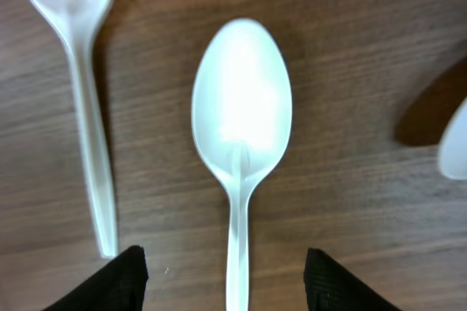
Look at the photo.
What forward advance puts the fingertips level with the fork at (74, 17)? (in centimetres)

The fork at (74, 17): 4.5 centimetres.

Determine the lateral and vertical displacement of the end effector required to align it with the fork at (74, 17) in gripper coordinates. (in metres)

Move 0.056 metres to the left and 0.075 metres up.

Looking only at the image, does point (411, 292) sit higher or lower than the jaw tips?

In the image, point (411, 292) appears lower than the jaw tips.

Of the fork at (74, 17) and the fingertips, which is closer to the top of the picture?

The fork at (74, 17) is closer to the top edge than the fingertips.

